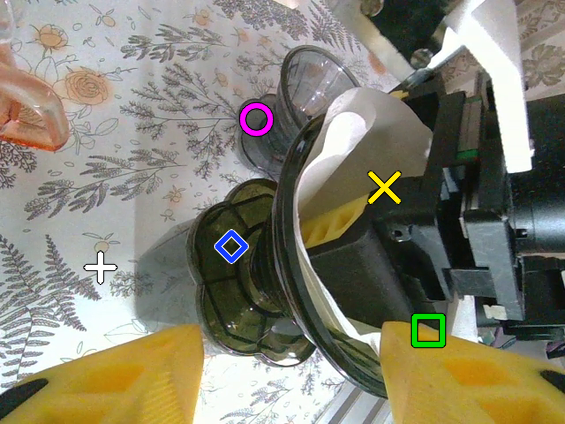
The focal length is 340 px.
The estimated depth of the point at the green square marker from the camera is 3 inches.
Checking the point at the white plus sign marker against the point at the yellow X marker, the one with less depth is the point at the yellow X marker.
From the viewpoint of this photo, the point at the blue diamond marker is 6 inches away.
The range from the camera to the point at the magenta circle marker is 13 inches.
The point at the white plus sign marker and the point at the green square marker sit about 8 inches from each other.
